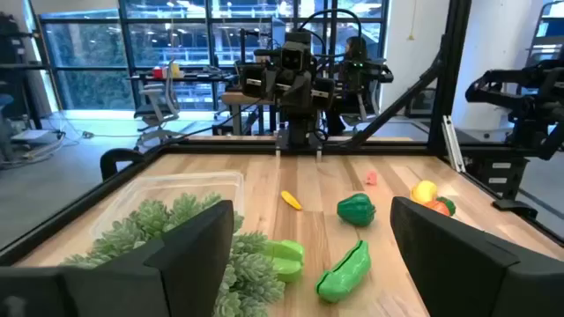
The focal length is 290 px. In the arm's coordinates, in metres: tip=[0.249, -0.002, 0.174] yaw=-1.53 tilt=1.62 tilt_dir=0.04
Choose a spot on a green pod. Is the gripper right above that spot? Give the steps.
Green pod: pixel (339, 280)
Spot straight below the gripper: below the image
Error right in the image ≈ 0.049 m
Error up in the image ≈ 0.147 m
Image right, in the arm's axes = (cos(yaw), sin(yaw)) = (cos(-1.53), sin(-1.53)) = (0.041, -0.999)
Image up, in the arm's axes = (-sin(yaw), cos(yaw)) = (0.999, 0.041)
Move = error right × image right + error up × image up = 0.049 × (0.041, -0.999) + 0.147 × (0.999, 0.041) = (0.149, -0.043) m
Target = tip + move = (0.249, -0.002) + (0.149, -0.043) = (0.398, -0.045) m
Distance to move = √(0.149² + (-0.043)²) = 0.155 m
Lined up (within 0.02 m)? 0.155 ≥ 0.02, so no
